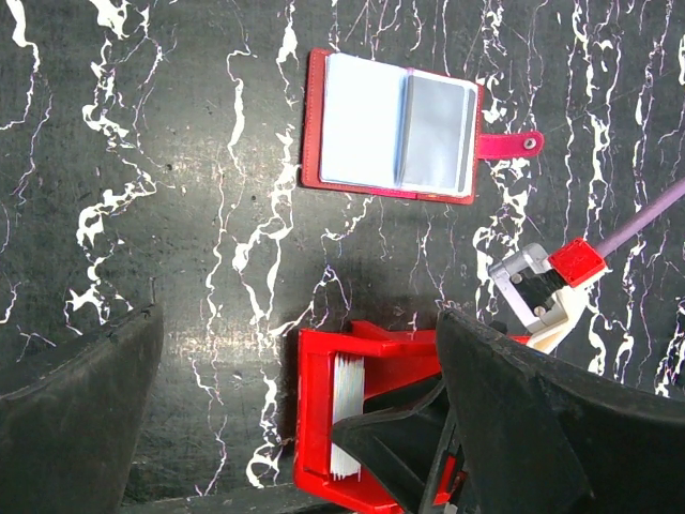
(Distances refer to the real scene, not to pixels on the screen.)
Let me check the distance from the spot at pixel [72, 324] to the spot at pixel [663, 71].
59.9 centimeters

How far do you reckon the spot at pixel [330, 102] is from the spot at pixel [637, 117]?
33.8 centimeters

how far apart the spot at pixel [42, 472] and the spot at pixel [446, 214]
37.0 centimeters

